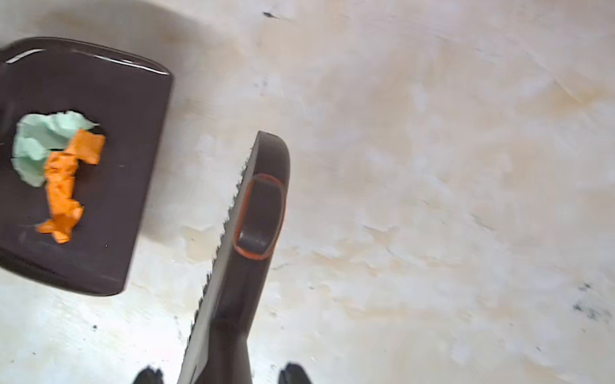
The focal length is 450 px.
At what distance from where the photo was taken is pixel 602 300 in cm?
39.5

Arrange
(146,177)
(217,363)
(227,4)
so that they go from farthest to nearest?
1. (227,4)
2. (146,177)
3. (217,363)

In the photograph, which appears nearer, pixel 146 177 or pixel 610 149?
pixel 146 177

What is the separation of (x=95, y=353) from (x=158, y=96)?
22.1cm

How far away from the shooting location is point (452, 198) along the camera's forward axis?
0.387m

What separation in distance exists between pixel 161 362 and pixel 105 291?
0.316 feet

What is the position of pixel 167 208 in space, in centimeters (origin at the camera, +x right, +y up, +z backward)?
(-12.1, -1.3, -37.4)

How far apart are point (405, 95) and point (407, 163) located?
5.2 centimetres

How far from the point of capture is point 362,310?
0.385m

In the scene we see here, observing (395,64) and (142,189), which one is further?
(395,64)

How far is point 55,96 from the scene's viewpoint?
0.970 feet

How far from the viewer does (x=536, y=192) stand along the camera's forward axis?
39.0cm

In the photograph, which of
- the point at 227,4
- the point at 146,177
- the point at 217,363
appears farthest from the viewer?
the point at 227,4

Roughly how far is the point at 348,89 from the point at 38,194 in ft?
0.844

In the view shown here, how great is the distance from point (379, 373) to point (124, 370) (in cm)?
20.9

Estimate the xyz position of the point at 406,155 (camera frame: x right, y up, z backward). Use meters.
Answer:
(0.076, 0.030, -0.384)

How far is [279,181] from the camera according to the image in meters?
0.123

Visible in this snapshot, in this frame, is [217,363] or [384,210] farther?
[384,210]

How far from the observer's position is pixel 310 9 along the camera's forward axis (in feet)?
1.233

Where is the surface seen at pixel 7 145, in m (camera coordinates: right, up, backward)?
(-0.222, 0.031, -0.295)

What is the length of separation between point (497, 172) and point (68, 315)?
14.68 inches

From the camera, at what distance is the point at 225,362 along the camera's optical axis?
0.096 metres

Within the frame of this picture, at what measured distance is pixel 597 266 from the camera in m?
0.394
